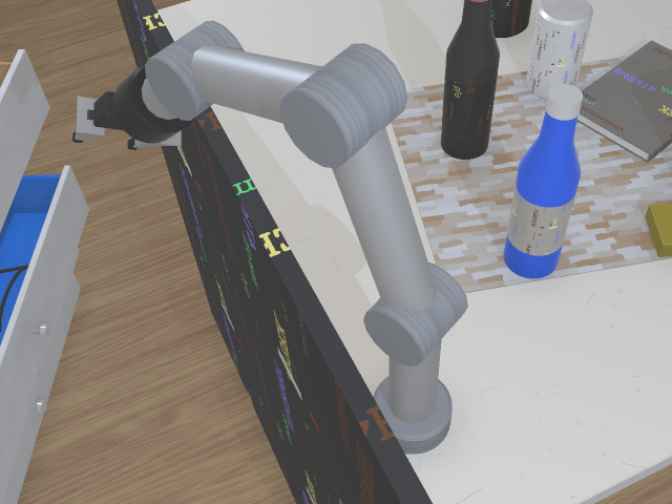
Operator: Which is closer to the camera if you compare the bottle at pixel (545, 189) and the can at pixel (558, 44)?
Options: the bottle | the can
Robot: the bottle
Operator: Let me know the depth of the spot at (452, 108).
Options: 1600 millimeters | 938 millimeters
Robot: 938 millimeters
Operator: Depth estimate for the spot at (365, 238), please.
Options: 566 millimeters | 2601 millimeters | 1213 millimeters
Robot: 566 millimeters
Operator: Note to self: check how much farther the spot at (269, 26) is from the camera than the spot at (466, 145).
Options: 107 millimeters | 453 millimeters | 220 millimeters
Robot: 220 millimeters
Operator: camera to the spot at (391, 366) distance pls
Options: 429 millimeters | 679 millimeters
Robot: 679 millimeters
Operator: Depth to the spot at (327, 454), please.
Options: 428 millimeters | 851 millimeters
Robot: 851 millimeters
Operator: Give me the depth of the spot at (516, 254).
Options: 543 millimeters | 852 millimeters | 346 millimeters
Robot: 852 millimeters
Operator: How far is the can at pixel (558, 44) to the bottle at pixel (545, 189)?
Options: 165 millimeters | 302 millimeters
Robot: 302 millimeters
